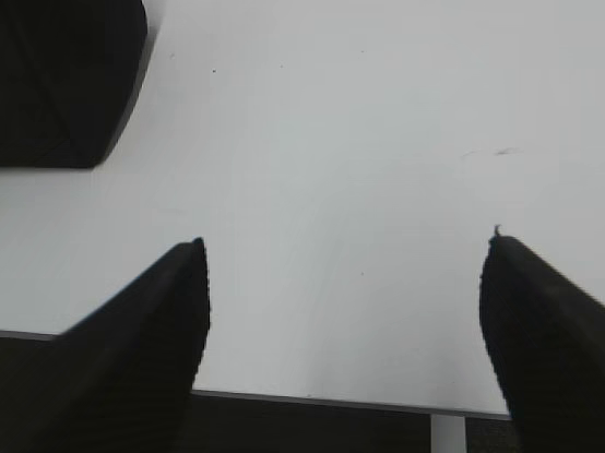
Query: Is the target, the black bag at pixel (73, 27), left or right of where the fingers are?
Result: Left.
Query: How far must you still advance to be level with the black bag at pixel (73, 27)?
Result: The black bag at pixel (73, 27): 247 mm.
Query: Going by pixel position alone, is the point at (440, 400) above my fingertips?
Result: No.
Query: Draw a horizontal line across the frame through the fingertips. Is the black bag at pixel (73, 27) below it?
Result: No.
